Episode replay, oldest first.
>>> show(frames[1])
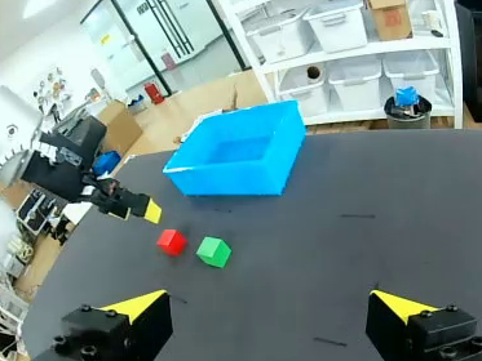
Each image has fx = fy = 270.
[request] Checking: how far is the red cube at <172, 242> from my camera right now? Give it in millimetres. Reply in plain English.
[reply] The red cube at <172, 242> has a depth from the camera of 417mm.
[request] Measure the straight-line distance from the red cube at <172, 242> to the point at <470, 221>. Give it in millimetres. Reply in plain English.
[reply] The Euclidean distance from the red cube at <172, 242> to the point at <470, 221> measures 417mm.
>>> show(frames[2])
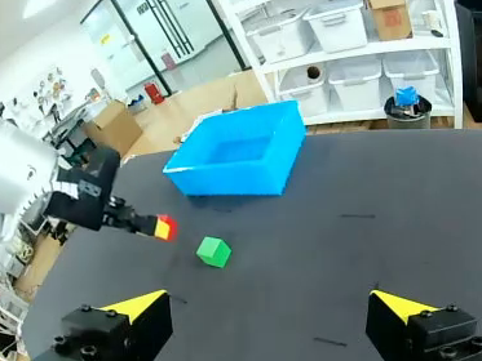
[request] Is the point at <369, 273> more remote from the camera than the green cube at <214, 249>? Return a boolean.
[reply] false
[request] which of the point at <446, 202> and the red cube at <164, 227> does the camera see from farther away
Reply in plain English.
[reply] Between the point at <446, 202> and the red cube at <164, 227>, the object deeper in the scene is the red cube at <164, 227>.
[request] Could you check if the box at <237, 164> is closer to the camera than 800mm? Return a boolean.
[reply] true
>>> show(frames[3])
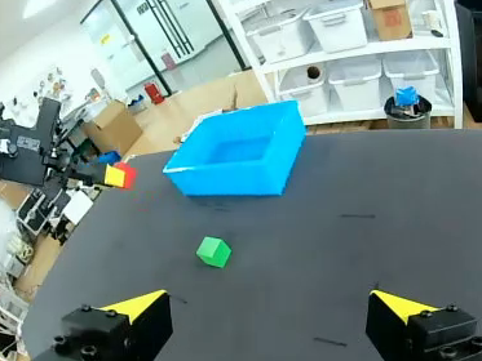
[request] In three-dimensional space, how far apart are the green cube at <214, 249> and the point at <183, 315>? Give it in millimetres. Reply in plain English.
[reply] The green cube at <214, 249> and the point at <183, 315> sit about 104mm from each other.
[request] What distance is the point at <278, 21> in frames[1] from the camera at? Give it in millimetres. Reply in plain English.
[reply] From the lens, the point at <278, 21> in frames[1] is about 1269mm away.
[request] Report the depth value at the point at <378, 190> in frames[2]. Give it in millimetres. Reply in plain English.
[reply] The depth of the point at <378, 190> in frames[2] is 332mm.
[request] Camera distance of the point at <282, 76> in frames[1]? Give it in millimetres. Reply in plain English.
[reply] The distance between the lens and the point at <282, 76> in frames[1] is 1754mm.
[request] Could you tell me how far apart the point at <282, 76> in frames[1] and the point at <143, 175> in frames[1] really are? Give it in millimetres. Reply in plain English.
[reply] The actual distance between the point at <282, 76> in frames[1] and the point at <143, 175> in frames[1] is close to 1359mm.
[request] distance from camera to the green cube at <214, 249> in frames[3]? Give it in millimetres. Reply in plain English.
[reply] The range from the camera to the green cube at <214, 249> in frames[3] is 356mm.
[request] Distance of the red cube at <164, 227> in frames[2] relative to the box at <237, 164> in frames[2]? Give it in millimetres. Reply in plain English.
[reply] The actual distance between the box at <237, 164> in frames[2] and the red cube at <164, 227> in frames[2] is close to 138mm.
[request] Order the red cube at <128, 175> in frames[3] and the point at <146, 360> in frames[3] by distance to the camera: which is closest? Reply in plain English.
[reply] Comparing the red cube at <128, 175> in frames[3] and the point at <146, 360> in frames[3], the smaller distance from the camera belongs to the point at <146, 360> in frames[3].
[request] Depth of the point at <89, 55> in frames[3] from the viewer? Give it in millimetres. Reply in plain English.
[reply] The z-distance from the camera to the point at <89, 55> in frames[3] is 4169mm.
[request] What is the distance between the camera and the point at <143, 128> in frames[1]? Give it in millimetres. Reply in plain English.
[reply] The estimated depth of the point at <143, 128> in frames[1] from the camera is 3807mm.
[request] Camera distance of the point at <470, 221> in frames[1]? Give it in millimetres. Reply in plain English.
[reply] From the lens, the point at <470, 221> in frames[1] is about 229mm away.
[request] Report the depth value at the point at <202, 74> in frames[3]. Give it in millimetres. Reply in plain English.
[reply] The point at <202, 74> in frames[3] appears at a camera distance of 3986mm.
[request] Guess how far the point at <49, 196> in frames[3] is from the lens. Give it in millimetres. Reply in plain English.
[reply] The depth of the point at <49, 196> in frames[3] is 2478mm.
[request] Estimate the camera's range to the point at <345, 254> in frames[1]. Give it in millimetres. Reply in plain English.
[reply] The picture puts the point at <345, 254> in frames[1] at a depth of 290mm.
